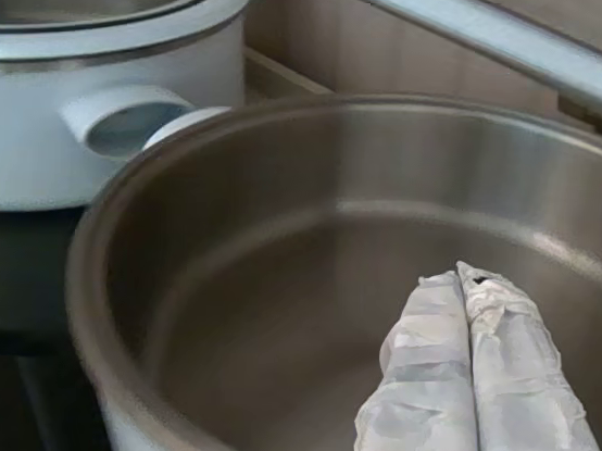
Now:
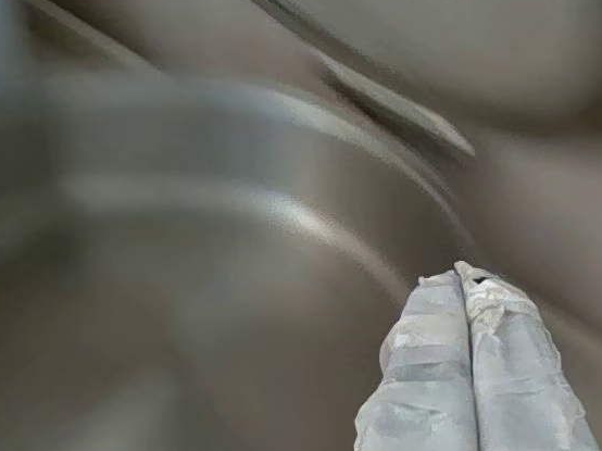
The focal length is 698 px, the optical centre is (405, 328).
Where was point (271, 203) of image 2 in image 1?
[505, 220]
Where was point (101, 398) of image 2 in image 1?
[357, 394]
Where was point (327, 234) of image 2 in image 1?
[564, 253]
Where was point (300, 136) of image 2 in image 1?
[538, 152]
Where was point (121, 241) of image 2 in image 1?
[361, 251]
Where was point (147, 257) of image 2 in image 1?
[386, 266]
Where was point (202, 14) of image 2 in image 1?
[416, 55]
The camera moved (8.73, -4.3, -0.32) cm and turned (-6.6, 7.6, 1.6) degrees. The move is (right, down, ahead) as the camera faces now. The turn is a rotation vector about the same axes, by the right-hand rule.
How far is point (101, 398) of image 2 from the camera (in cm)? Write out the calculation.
In image 1: (357, 394)
Lens distortion: small
Corrected for the turn = (357, 394) rotated by (6.6, -7.6, -1.6) degrees = (264, 316)
Disparity in x = 264 - 101 = 163 px
Pixels from centre = 264 - 405 = -141 px
Depth = (focal length × move right - pixels from centre × move ahead) / disparity = (698 × 8.73 - (-141) × (-0.32)) / 163 = (6093.54 - 45.12) / 163 = 6048.42 / 163 = 37.1 cm
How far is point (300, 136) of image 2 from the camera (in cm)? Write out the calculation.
In image 1: (538, 152)
Lens distortion: small
Corrected for the turn = (538, 152) rotated by (6.6, -7.6, -1.6) degrees = (441, 65)
Disparity in x = 441 - 300 = 141 px
Pixels from centre = 441 - 405 = 36 px
Depth = (focal length × move right - pixels from centre × move ahead) / disparity = (698 × 8.73 - 36 × (-0.32)) / 141 = (6093.54 - (-11.52)) / 141 = 6105.06 / 141 = 43.3 cm
